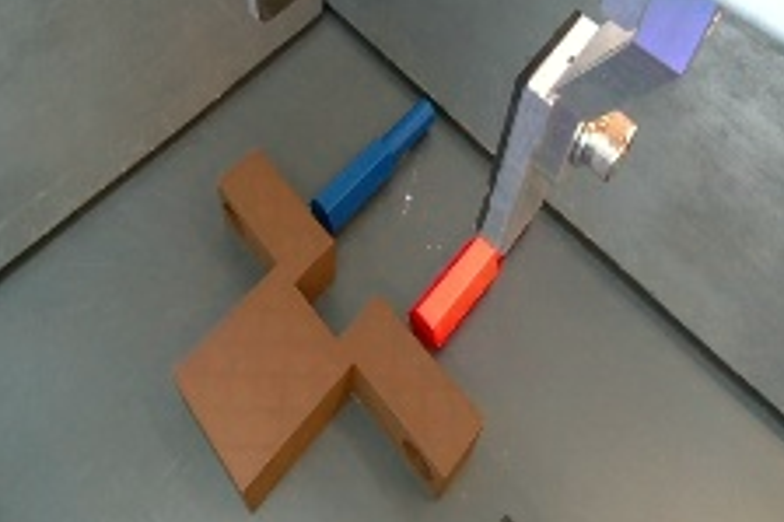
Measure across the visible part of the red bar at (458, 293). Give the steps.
Real size ≈ 2.4 cm
Edge pixels: (439, 279), (475, 307)
Apparent size = √((475 - 439)² + (307 - 279)²) = 46 px
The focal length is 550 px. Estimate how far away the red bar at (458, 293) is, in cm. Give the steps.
Depth = focal length · real size / apparent size = 550 · 2.4 / 46 = 28.7 cm
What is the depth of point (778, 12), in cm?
6.0
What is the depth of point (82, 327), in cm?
31.6
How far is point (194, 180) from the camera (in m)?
0.365
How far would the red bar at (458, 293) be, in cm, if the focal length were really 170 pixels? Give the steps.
Depth = focal length · real size / apparent size = 170 · 2.4 / 46 = 8.9 cm
